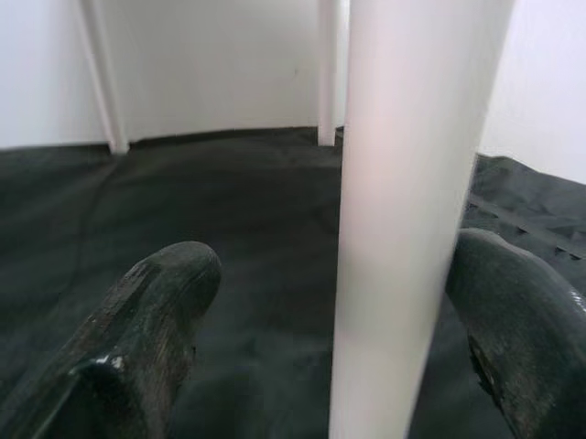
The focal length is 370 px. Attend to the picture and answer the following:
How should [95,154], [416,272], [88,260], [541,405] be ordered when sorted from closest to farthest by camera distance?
[541,405] < [416,272] < [88,260] < [95,154]

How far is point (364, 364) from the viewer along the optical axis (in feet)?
0.32

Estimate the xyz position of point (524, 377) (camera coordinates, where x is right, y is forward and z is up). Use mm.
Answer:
(41, 64, -28)

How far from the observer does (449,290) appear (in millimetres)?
93

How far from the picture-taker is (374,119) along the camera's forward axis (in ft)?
0.25

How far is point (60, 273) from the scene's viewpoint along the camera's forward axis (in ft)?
0.75

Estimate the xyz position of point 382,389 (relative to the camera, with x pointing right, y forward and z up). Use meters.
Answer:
(0.025, 0.101, -0.048)

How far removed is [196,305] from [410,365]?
0.192 feet

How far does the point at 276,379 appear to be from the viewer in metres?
0.15

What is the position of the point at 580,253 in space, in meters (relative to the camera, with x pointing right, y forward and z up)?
(0.201, 0.257, -0.027)

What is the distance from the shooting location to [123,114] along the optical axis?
1.807 feet

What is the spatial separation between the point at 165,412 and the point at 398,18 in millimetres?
83

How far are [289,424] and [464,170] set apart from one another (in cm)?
10.4

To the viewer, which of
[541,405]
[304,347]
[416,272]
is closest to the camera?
[541,405]

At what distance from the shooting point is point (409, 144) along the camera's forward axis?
0.07 metres

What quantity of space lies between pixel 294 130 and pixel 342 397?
1.822 ft

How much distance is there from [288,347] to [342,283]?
0.08m

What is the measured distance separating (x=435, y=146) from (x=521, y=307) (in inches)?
1.34

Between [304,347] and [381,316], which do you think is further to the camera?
[304,347]

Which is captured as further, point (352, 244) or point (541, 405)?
point (352, 244)

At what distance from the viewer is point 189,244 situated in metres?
0.09

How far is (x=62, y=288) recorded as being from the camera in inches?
8.29

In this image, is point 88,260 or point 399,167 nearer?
point 399,167
